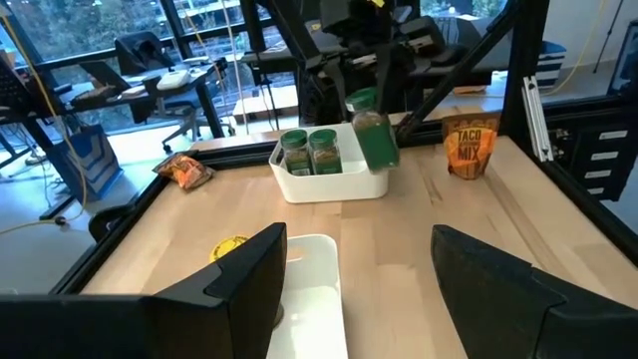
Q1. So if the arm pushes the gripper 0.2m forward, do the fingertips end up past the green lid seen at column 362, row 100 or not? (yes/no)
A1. No

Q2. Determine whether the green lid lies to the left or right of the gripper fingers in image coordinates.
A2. Right

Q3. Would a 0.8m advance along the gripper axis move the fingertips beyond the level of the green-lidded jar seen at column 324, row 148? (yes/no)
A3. Yes

